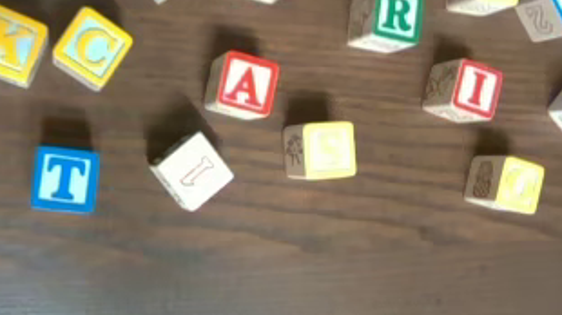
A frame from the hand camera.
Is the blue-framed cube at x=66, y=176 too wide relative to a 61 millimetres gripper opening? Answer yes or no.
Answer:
No.
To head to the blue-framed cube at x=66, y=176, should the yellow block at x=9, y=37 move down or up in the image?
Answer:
Down.
